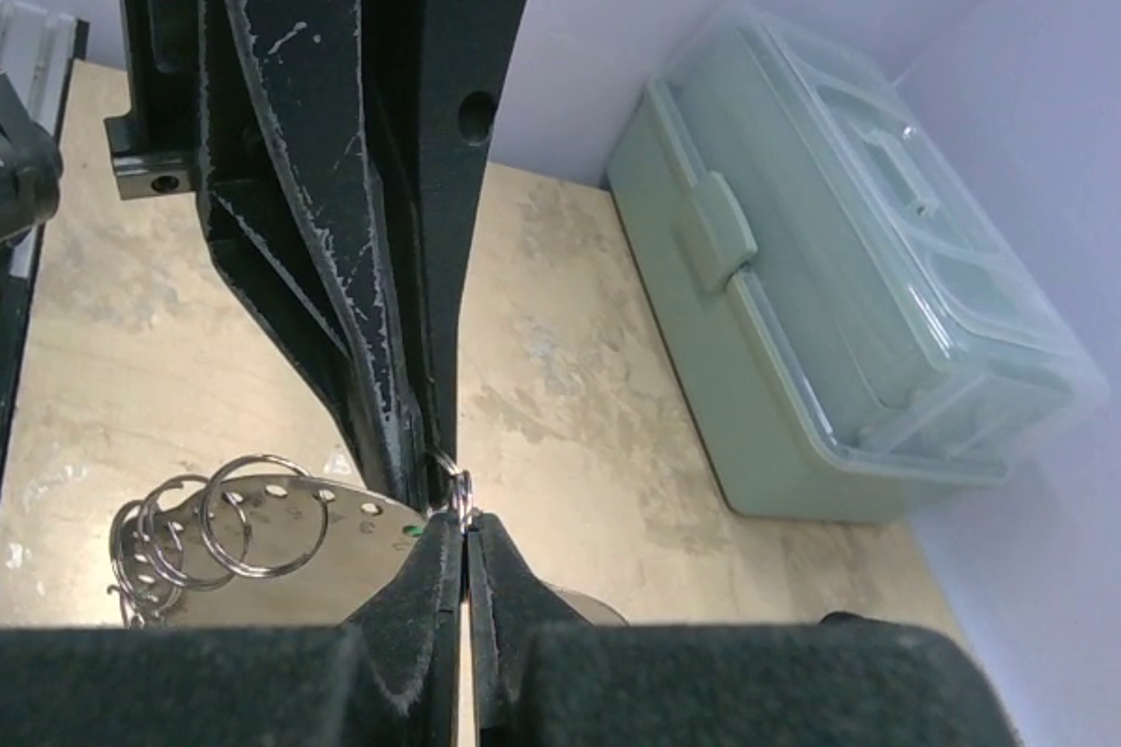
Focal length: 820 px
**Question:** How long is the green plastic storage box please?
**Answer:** Tip to tip, the green plastic storage box measures about 43.3 centimetres.

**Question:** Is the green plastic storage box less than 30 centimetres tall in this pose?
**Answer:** Yes.

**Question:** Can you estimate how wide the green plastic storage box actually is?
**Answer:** From the image, the width of the green plastic storage box is estimated at 27.7 centimetres.

